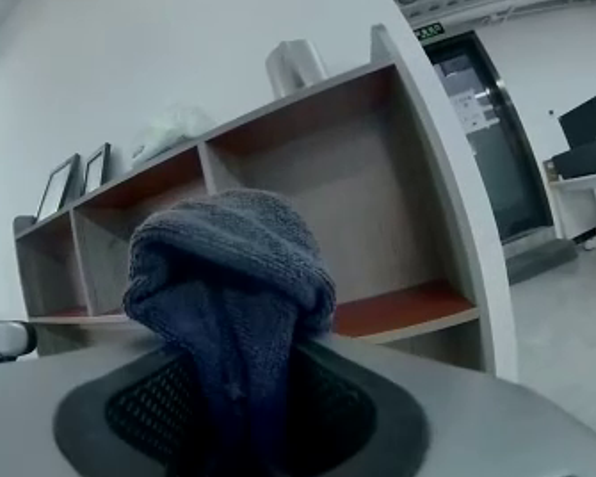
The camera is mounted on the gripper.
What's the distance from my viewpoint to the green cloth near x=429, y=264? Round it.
green cloth not visible

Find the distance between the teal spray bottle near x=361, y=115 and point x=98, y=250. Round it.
teal spray bottle not visible

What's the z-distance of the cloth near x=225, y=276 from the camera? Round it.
0.09 m

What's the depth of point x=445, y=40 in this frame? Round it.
2.45 m

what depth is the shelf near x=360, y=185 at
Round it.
0.40 m

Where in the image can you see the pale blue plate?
not in view

